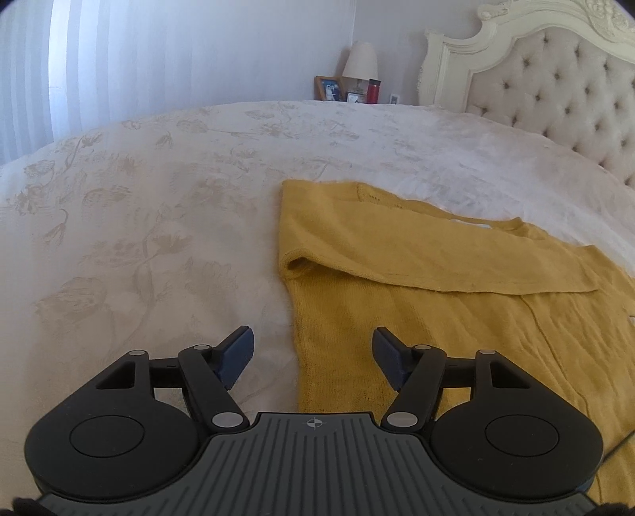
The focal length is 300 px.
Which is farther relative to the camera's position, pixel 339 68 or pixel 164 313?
pixel 339 68

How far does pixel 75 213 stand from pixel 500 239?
451 mm

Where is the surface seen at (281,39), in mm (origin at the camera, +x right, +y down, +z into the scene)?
(-159, -1123, 1139)

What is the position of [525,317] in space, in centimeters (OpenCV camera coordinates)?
(16.9, 4.2, 18.9)

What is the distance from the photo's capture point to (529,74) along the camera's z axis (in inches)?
31.90

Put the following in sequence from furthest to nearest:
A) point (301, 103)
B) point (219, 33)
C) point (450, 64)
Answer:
point (450, 64) → point (219, 33) → point (301, 103)

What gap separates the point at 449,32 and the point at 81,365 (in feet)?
5.577

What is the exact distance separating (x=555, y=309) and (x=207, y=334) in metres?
0.285

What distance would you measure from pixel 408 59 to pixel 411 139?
1090 mm

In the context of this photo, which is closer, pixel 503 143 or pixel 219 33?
pixel 503 143

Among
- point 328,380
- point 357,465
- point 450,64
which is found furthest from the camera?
point 450,64

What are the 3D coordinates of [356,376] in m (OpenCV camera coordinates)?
(0.021, 0.055, 0.139)

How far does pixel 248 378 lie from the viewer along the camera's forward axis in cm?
13.3

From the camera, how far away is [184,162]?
341 millimetres

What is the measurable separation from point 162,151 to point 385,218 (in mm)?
313

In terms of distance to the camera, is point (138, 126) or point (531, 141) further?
point (531, 141)

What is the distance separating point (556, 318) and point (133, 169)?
48.2 centimetres

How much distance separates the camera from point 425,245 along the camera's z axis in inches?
9.66

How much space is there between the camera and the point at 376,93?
1.230 meters

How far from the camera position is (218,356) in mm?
97

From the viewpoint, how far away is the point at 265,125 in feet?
1.662

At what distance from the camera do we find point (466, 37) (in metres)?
0.955

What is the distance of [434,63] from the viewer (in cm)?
111.5
